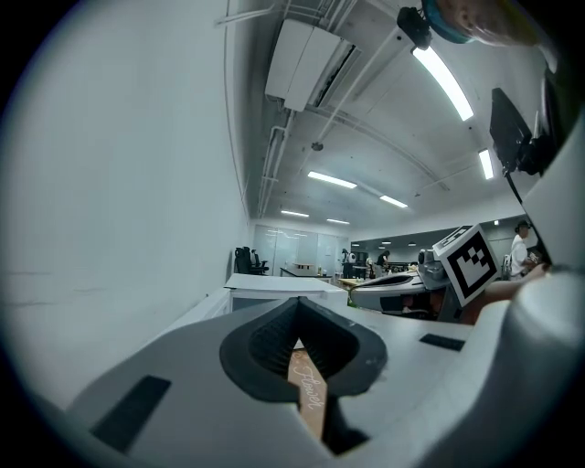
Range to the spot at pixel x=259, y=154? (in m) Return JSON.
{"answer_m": 2.776}
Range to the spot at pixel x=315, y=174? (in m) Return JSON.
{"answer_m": 2.483}
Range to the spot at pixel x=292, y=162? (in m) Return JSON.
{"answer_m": 3.222}
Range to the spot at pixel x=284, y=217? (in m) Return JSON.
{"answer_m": 4.916}
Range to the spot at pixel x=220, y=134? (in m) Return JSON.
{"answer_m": 0.800}
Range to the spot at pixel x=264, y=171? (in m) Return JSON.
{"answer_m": 2.363}
